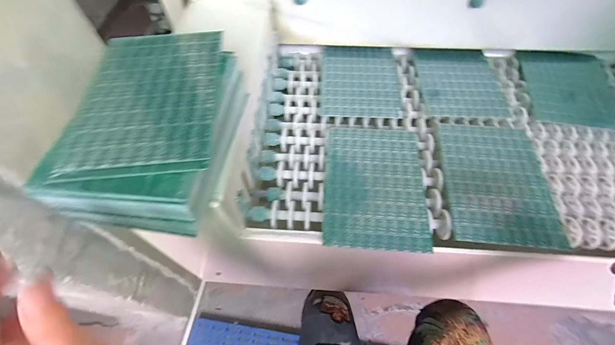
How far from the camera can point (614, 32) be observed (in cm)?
57.7

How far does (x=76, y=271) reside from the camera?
2.014 ft

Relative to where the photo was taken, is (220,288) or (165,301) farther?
(220,288)

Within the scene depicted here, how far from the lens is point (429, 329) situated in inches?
26.20

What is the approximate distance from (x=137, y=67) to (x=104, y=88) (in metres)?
0.043

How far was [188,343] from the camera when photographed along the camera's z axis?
1.133 metres

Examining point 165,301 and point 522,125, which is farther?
point 165,301

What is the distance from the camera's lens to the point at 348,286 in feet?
2.266

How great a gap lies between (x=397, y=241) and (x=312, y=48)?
0.438 m

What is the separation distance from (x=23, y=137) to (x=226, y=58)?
40.9cm

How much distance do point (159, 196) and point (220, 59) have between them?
0.181 m

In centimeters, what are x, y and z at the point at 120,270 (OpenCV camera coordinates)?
(-48.1, 25.2, 75.3)

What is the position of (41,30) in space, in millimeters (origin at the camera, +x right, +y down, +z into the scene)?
(-465, -248, 513)

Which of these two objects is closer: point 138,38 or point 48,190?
point 48,190

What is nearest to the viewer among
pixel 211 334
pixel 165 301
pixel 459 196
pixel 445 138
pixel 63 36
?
pixel 459 196

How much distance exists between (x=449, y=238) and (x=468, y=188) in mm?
79

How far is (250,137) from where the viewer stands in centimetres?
42.7

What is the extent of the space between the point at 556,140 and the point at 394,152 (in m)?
0.275

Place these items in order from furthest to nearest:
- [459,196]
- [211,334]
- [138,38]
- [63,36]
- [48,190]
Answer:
[211,334]
[63,36]
[459,196]
[138,38]
[48,190]

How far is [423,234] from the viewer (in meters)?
0.383

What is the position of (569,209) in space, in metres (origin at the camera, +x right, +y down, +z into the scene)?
(0.373, 0.052, 0.417)

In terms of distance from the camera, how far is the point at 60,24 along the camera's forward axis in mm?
548

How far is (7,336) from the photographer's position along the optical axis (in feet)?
0.567
